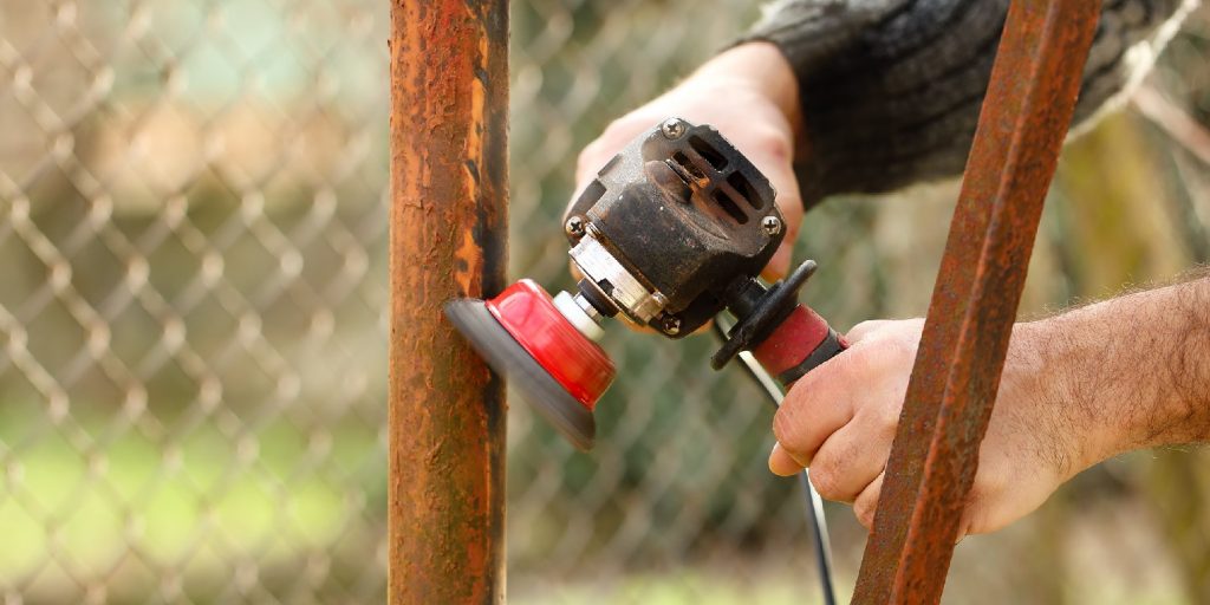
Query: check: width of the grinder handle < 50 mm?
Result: Yes.
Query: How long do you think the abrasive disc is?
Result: 92 mm.
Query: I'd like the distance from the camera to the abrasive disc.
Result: 773 mm.
